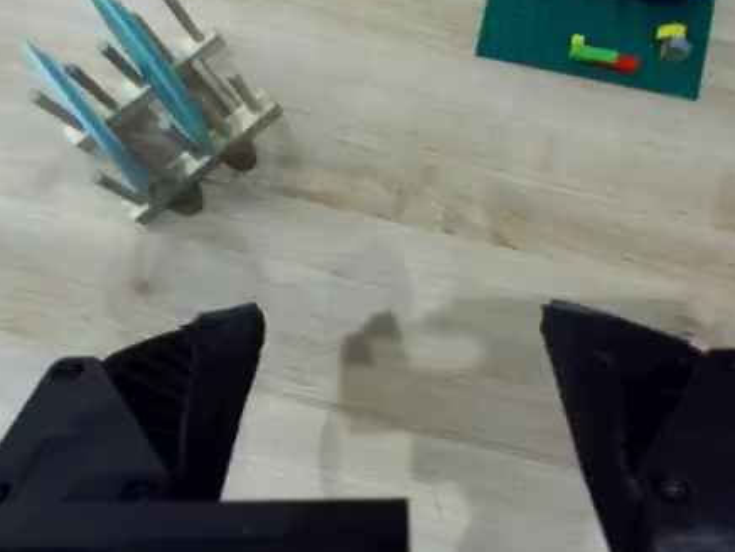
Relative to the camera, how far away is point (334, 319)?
0.429m

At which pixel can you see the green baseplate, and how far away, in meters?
(592, 41), 0.434 meters

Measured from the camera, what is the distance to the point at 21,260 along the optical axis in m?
0.447

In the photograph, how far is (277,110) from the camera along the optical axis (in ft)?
1.434

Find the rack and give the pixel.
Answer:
(166, 125)

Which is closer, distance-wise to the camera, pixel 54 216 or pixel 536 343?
pixel 536 343

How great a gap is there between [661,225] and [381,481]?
0.859 ft

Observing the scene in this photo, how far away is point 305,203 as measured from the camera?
43.9cm

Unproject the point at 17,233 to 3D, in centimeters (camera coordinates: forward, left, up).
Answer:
(44.9, 24.7, 3.0)

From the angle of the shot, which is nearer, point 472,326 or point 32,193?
point 472,326

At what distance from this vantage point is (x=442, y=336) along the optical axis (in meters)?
0.423

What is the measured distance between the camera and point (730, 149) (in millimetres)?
424

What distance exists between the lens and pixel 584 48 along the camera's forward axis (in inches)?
16.57

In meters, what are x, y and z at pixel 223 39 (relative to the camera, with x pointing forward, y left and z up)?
(0.454, 0.104, 0.172)

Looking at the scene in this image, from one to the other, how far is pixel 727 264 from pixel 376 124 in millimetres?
264

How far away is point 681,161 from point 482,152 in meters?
0.140

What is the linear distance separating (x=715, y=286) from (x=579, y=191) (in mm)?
114

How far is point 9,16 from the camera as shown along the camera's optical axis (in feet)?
1.531
